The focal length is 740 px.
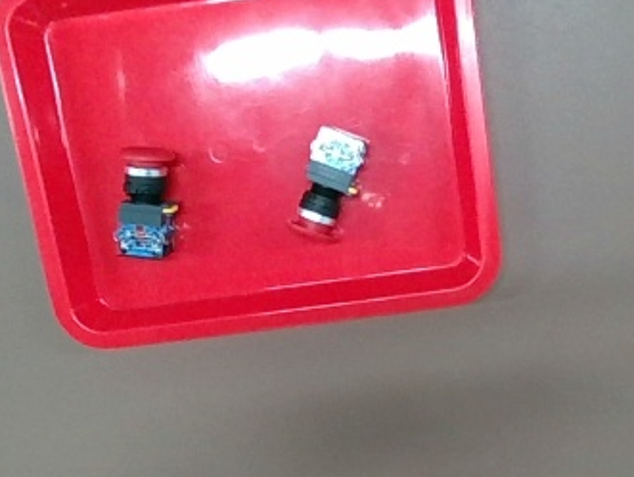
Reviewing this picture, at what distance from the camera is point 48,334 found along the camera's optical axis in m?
0.61

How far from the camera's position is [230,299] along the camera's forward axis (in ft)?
1.89

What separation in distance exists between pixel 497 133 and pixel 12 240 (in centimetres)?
37.6

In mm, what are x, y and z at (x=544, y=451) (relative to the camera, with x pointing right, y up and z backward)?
(181, -169, -564)

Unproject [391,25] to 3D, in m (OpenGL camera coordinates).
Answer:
(0.055, 0.151, -0.540)

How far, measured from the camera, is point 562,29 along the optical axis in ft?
1.72

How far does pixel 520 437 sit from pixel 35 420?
38.8cm

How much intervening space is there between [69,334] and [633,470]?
0.45 m

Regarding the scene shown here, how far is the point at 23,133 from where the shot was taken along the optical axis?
1.829 ft

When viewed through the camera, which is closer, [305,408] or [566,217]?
[566,217]

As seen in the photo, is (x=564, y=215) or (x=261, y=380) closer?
(x=564, y=215)

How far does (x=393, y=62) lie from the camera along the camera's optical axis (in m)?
0.54

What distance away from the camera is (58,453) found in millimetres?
618

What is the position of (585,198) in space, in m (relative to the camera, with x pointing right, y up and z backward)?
(0.200, 0.030, -0.537)

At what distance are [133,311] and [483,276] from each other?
270 millimetres

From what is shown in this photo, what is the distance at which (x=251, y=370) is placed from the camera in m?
0.59

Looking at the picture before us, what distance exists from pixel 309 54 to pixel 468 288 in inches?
8.02

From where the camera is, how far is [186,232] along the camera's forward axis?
0.58 m

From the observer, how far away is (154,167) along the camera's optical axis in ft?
1.79

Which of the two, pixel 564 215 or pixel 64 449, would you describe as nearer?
pixel 564 215

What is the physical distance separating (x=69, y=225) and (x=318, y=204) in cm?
19.0
